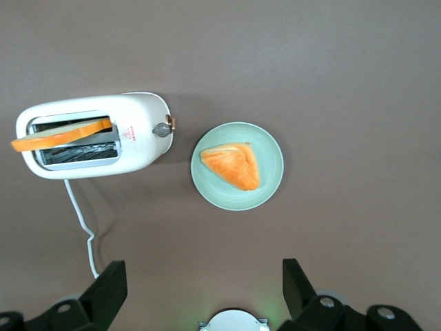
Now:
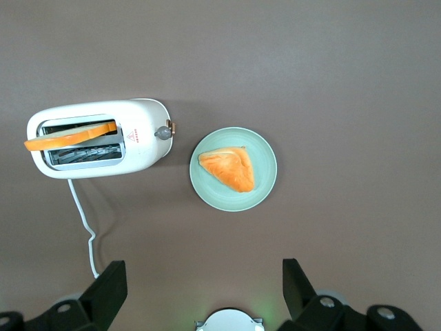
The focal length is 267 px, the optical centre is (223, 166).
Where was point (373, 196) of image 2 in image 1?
[385, 194]
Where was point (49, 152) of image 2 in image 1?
[40, 151]
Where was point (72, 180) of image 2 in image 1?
[69, 180]
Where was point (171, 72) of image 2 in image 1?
[170, 63]
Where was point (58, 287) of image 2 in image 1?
[58, 287]
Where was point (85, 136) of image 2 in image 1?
[77, 135]
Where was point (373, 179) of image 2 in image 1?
[385, 176]
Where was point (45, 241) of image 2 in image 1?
[43, 240]
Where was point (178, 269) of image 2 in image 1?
[180, 270]
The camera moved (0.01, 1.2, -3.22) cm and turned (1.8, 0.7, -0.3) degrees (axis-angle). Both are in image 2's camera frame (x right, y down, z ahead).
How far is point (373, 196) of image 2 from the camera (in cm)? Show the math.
In image 1: (385, 194)
Lens distortion: small
With the camera's turn undone = (385, 194) rotated by (-1.8, -0.7, 0.3) degrees = (381, 203)
Disparity in x = 381 − 373 = 8 px, too small to triangulate
Depth ≈ 64.5 cm
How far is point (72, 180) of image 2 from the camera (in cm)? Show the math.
In image 1: (69, 180)
Lens distortion: small
With the camera's turn undone = (69, 180) rotated by (-1.8, -0.7, 0.3) degrees = (64, 188)
Disparity in x = 64 − 72 = -8 px, too small to triangulate
Depth ≈ 64.0 cm
